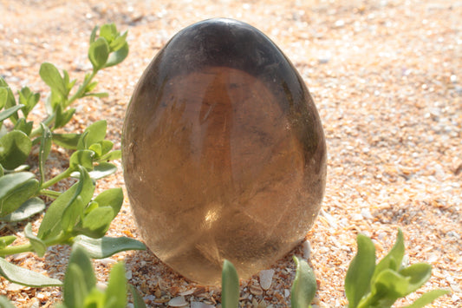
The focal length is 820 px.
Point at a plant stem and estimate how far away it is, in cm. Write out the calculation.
Location: (56, 179)
Endpoints: (40, 188), (73, 169)
Size in the image = √((73 - 40)² + (188 - 169)²) = 38 px
True size ≈ 1.1 cm
Distance from the camera = focal length · true size / size in the image = 820 · 1.1 / 38 = 23.7 cm
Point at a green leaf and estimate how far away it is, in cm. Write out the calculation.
Location: (107, 245)
Endpoints: (74, 244), (145, 245)
Size in the image = √((145 - 74)² + (245 - 244)²) = 71 px
True size ≈ 1.8 cm
Distance from the camera = focal length · true size / size in the image = 820 · 1.8 / 71 = 20.8 cm
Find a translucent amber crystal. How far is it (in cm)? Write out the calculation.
Location: (224, 152)
Endpoints: (218, 19), (218, 282)
Size in the image = 282 - 19 = 263 px
True size ≈ 6.9 cm
Distance from the camera = focal length · true size / size in the image = 820 · 6.9 / 263 = 21.5 cm
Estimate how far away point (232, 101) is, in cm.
21.2
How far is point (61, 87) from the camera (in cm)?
27.9
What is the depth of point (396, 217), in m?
0.27
